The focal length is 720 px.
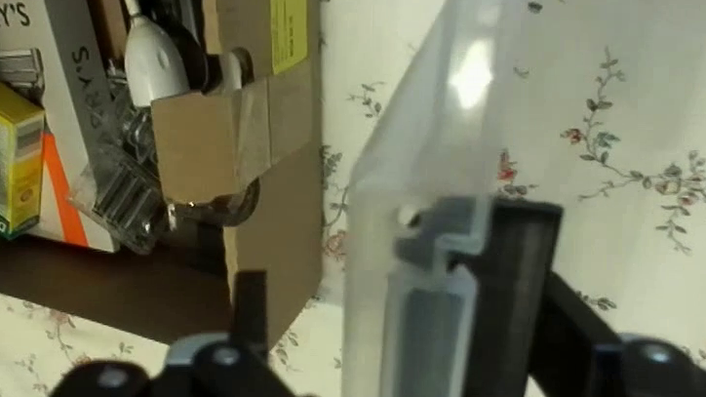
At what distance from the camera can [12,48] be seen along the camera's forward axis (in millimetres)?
435

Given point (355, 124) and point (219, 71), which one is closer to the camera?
point (219, 71)

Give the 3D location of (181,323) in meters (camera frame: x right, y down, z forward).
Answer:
(-0.108, 0.079, 0.439)

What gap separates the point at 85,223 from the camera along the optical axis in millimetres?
489

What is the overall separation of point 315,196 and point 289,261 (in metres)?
0.045

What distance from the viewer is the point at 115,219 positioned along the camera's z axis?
473 mm

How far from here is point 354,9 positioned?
1.290ft

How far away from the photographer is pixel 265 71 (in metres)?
0.360

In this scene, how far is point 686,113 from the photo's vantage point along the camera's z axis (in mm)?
361

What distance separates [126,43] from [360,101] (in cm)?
14.5

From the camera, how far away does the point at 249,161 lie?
0.361m

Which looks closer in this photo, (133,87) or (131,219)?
(133,87)

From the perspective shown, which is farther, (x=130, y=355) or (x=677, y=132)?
(x=130, y=355)

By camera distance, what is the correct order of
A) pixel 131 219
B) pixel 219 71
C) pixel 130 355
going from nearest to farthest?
pixel 219 71
pixel 131 219
pixel 130 355

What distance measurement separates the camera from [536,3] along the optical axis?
36.1 centimetres

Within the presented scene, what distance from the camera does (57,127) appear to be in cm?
45.2

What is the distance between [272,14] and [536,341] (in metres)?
0.243

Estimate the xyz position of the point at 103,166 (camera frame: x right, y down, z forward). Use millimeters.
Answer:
(-167, -22, 464)

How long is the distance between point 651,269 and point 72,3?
368mm

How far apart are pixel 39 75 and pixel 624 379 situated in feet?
1.364

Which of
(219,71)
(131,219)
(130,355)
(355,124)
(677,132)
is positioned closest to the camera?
(219,71)

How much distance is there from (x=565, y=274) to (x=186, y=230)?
0.824 feet

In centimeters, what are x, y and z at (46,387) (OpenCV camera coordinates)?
(-28.4, 17.6, 63.1)
